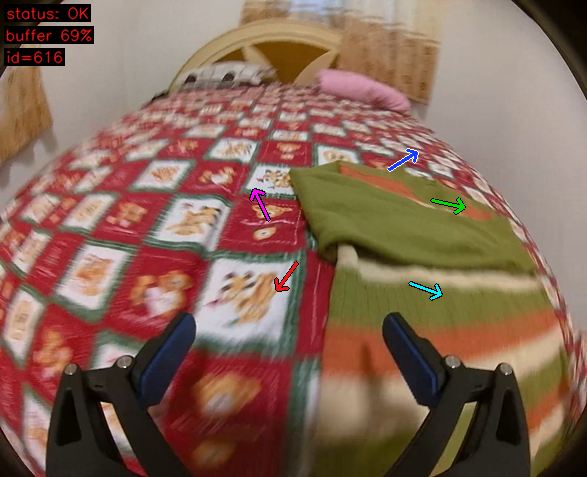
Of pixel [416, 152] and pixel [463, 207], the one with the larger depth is pixel [416, 152].
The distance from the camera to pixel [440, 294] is 168 mm.
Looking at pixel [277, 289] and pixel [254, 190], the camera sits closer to pixel [277, 289].
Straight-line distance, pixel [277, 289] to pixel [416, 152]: 587 mm.
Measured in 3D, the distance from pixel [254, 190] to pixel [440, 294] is 242 mm.
